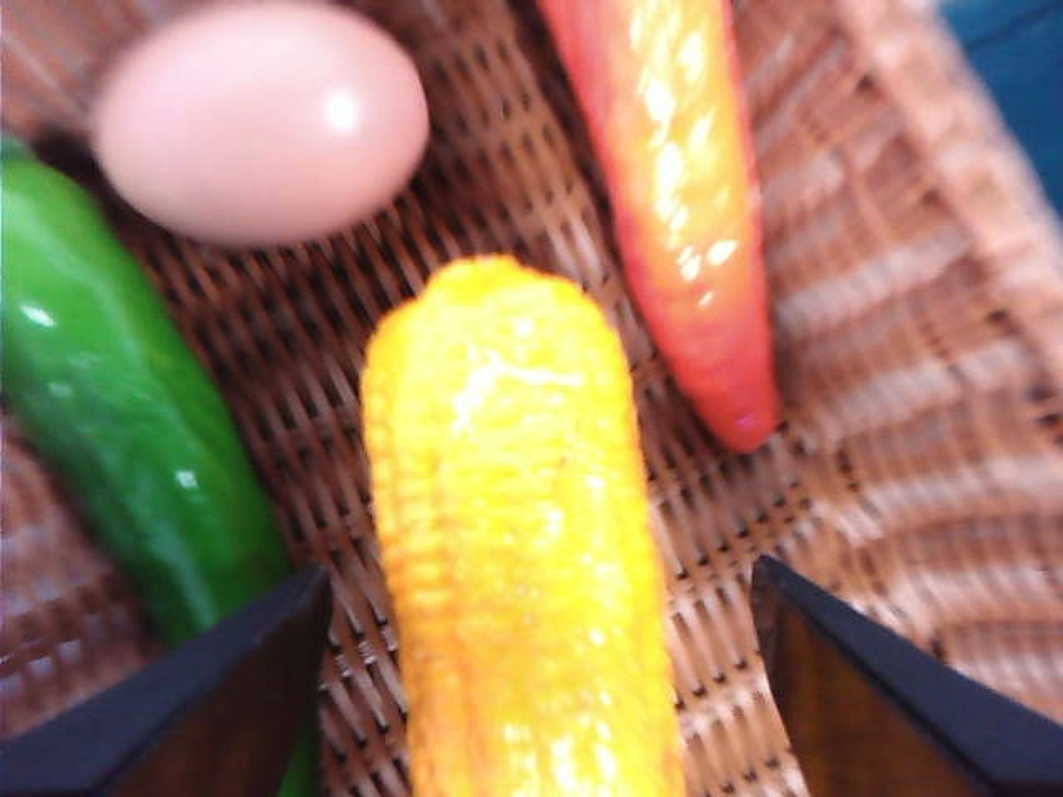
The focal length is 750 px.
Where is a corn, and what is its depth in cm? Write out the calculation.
Position in the image: (515, 550)
Opposite edges: (381, 554), (651, 516)
Size in the image = √((651 − 381)² + (554 − 516)²) = 273 px
Physical size ≈ 4.7 cm
Distance from the camera = focal length × physical size / size in the image = 750 × 4.7 / 273 = 12.9 cm
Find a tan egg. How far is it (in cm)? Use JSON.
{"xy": [256, 122], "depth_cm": 13.6}
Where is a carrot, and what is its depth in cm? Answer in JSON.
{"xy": [683, 200], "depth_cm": 14.2}
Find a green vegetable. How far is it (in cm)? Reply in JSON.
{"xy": [117, 430], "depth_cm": 13.6}
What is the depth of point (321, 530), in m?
0.163
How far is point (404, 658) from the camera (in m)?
0.126
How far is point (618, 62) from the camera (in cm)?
13.6
